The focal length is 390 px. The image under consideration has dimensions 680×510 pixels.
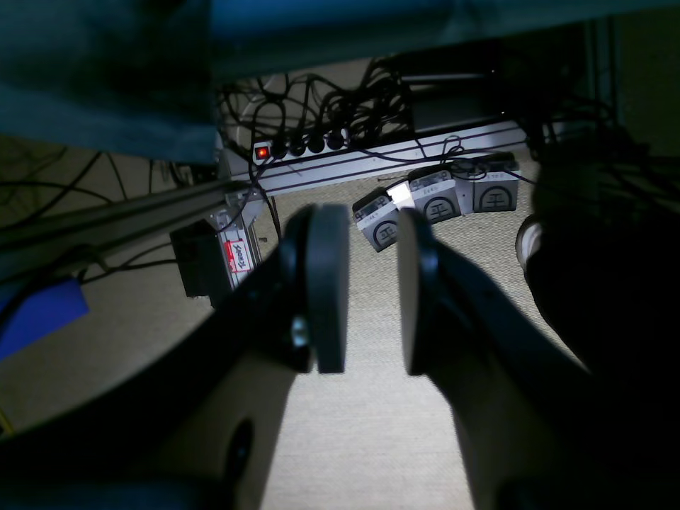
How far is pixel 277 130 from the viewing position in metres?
0.79

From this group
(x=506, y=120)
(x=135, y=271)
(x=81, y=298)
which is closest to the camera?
(x=81, y=298)

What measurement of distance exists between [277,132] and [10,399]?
3.819ft

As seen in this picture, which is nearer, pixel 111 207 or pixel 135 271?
pixel 111 207

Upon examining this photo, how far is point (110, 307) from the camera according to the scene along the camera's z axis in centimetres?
109.1

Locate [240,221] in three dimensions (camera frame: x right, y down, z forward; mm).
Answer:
(-218, -75, 879)

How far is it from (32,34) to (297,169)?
0.66 m

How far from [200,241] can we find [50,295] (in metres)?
0.50

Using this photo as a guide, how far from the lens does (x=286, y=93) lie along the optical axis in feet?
2.52

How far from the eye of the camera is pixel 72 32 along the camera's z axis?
0.533 ft

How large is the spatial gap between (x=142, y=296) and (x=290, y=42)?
41.51 inches

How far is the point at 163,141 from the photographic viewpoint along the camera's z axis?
0.19 meters

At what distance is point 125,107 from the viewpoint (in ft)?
0.60

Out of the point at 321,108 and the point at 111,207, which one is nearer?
the point at 111,207

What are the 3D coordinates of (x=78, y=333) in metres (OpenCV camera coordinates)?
(-0.720, 0.219, 1.126)

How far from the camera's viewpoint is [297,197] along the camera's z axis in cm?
90.9

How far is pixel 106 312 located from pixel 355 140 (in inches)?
32.58

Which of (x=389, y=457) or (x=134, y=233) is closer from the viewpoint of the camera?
(x=134, y=233)

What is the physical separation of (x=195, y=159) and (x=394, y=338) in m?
0.87

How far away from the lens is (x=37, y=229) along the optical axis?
1.328ft

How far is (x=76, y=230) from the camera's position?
17.13 inches

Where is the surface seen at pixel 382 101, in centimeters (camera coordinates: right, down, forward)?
(8.3, -29.6, 74.4)

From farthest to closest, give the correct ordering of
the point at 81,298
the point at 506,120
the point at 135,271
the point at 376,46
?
the point at 135,271, the point at 506,120, the point at 81,298, the point at 376,46
